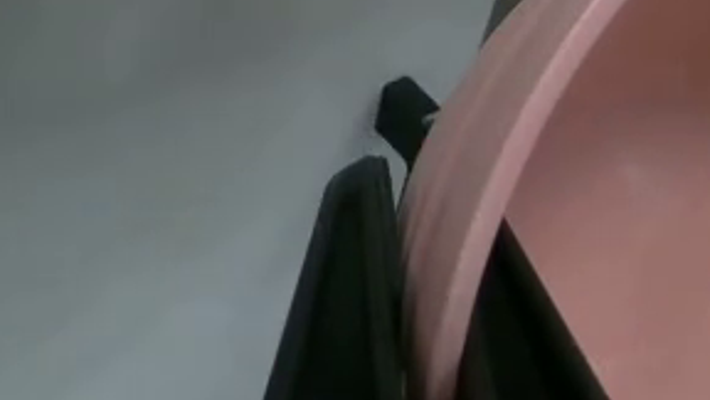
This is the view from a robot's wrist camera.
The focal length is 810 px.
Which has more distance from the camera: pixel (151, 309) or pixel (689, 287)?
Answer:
Pixel (151, 309) is farther.
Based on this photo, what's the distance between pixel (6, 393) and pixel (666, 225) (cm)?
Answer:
They're about 19.0 cm apart.
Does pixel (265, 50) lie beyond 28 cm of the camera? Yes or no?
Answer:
No.
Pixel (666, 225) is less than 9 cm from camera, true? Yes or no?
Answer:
No.
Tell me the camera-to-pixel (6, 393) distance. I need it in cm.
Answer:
23.6 cm from the camera.
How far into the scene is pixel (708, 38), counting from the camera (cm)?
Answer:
Around 13.9 cm.
